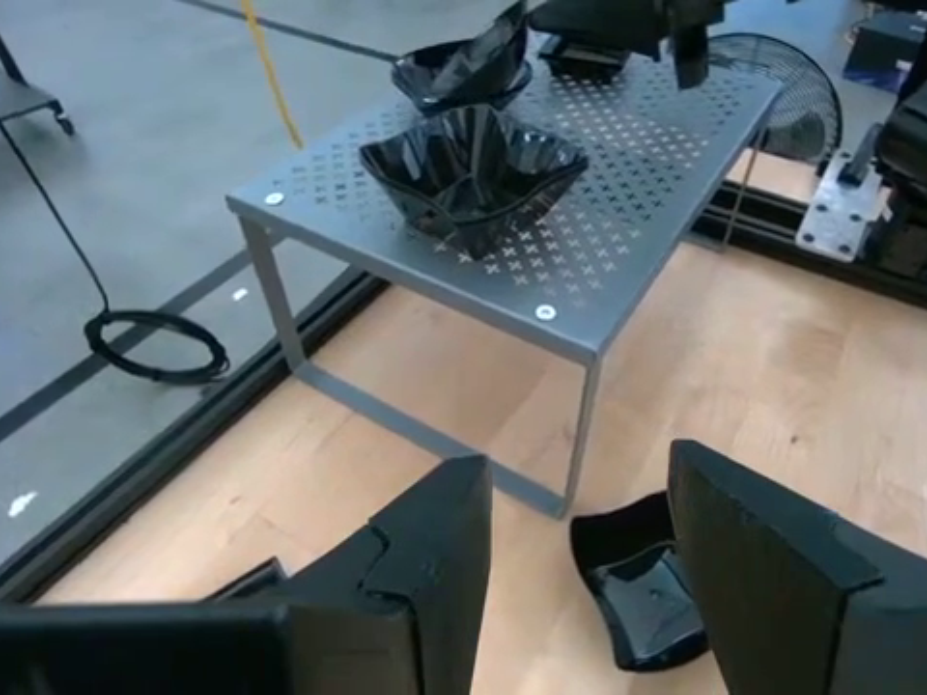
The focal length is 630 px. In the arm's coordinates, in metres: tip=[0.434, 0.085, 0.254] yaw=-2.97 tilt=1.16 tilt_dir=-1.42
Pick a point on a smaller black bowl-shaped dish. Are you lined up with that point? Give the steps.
Smaller black bowl-shaped dish: pixel (476, 172)
Going straight down, the gripper lands: below the picture
Gap right in the picture ≈ -0.031 m
Gap up in the picture ≈ 0.259 m
Picture right, in the arm's axes = (cos(yaw), sin(yaw)) = (cos(-2.97), sin(-2.97)) = (-0.985, -0.171)
Picture up, in the arm's axes = (-sin(yaw), cos(yaw)) = (0.171, -0.985)
Move = gap right × picture right + gap up × picture up = -0.031 × (-0.985, -0.171) + 0.259 × (0.171, -0.985) = (0.075, -0.250) m
Target = tip + move = (0.434, 0.085) + (0.075, -0.250) = (0.509, -0.165) m
Length of the move = √(0.075² + (-0.250)²) = 0.261 m
Lined up (within 0.02 m)? 0.261 ≥ 0.02, so no
